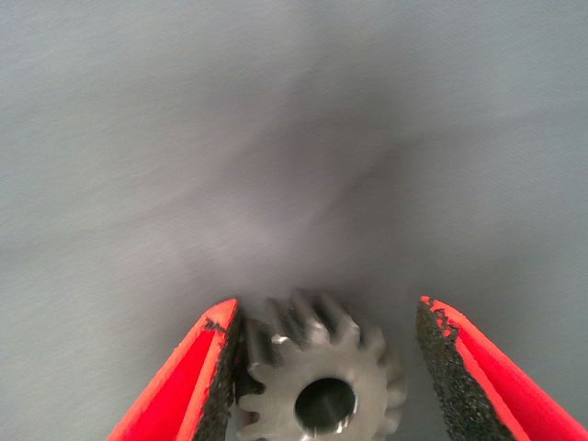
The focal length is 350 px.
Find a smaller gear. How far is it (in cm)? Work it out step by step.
Pixel: (327, 381)
Edges: (247, 367), (400, 367)
Apparent size = 400 - 247 = 153 px
Actual size ~ 3.8 cm
Depth = focal length * actual size / apparent size = 350 * 3.8 / 153 = 8.7 cm
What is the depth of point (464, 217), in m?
0.117
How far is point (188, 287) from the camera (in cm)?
10.2
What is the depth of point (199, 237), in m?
0.101
